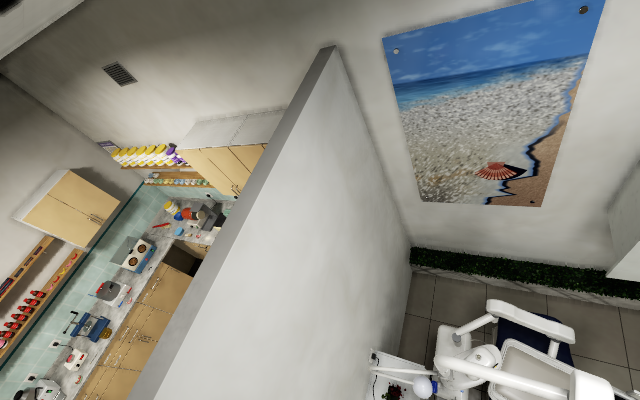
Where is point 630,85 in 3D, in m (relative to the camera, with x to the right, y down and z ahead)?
(1.203, -0.444, 1.096)

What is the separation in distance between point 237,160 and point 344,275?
3.443 ft

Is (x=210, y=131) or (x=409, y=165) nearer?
(x=409, y=165)

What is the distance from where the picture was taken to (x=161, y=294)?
3.50 metres

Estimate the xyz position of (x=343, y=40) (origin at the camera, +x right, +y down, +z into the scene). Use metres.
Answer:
(0.109, -0.742, 1.316)

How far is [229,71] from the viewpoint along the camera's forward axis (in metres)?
1.71

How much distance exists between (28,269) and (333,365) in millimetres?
3327

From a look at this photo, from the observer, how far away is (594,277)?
2154 millimetres

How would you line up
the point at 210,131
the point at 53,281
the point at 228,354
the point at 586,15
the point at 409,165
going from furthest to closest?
the point at 53,281, the point at 210,131, the point at 409,165, the point at 586,15, the point at 228,354

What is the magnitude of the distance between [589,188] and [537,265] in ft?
3.42

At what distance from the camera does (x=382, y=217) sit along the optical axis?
2.07 meters

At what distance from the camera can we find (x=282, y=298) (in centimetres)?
107.2

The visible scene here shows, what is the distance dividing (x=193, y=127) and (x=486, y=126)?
2.01 m

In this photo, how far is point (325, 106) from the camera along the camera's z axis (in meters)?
1.28

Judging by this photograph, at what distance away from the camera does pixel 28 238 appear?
9.362 feet

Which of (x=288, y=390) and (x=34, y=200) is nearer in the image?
(x=288, y=390)

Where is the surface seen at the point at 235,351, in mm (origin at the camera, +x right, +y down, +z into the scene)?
(-262, 470, 877)

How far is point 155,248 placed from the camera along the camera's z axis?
11.688ft

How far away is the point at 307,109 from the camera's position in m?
1.16

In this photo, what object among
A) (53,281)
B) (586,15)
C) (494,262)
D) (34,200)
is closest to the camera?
(586,15)

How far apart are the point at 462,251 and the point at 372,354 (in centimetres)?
131.7

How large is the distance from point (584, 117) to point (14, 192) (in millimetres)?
4418

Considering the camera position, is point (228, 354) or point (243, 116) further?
point (243, 116)
